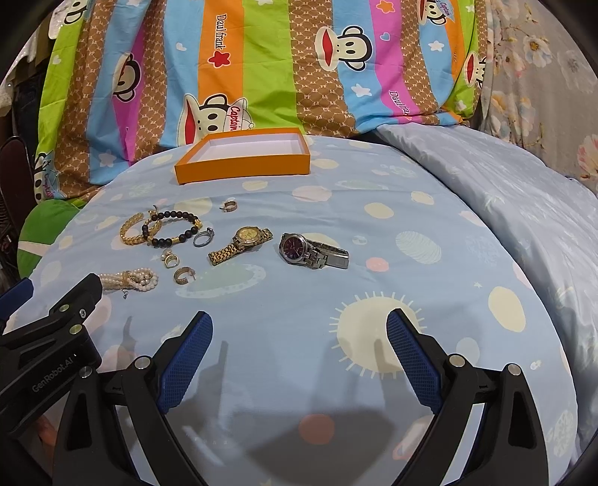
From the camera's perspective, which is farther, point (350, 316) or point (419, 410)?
point (350, 316)

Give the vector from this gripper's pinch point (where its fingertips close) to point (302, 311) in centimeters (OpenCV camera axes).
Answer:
(0.0, 0.5, 3.0)

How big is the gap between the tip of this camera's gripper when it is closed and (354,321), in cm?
4.4

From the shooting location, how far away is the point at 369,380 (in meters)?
0.120

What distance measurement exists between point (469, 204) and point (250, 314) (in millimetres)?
340

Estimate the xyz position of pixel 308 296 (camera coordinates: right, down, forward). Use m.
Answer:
(0.006, 0.033, 0.169)

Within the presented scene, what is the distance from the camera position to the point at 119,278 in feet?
0.527

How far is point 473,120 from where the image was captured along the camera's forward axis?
74.0 centimetres

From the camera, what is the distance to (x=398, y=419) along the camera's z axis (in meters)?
0.099

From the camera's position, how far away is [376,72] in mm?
565

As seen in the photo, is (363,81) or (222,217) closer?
(222,217)

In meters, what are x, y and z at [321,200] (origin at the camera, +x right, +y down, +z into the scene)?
(0.026, -0.060, 0.271)

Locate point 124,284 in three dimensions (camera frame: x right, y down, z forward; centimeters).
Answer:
(-15.9, 2.9, 16.3)

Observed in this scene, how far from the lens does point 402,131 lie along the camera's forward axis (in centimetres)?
47.3

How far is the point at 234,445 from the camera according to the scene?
9.0 centimetres

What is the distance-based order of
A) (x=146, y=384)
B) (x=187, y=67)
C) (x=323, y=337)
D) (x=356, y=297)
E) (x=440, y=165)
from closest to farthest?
(x=146, y=384) < (x=323, y=337) < (x=356, y=297) < (x=440, y=165) < (x=187, y=67)

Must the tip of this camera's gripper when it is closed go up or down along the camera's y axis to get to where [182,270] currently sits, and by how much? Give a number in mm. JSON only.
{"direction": "up", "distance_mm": 20}

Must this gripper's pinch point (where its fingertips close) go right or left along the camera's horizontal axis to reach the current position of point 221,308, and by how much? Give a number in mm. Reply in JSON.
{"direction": "left", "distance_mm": 59}

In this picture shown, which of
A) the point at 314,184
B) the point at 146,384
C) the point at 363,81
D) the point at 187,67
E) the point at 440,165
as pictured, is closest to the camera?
the point at 146,384

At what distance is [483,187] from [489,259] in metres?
0.153

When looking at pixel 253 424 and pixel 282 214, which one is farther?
pixel 282 214

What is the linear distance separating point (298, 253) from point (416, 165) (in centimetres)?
34.7

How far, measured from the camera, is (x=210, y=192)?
29.1 centimetres

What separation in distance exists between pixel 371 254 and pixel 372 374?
11.0cm

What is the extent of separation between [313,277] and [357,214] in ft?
0.349

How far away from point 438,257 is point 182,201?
0.306m

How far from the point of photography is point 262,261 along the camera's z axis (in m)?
0.195
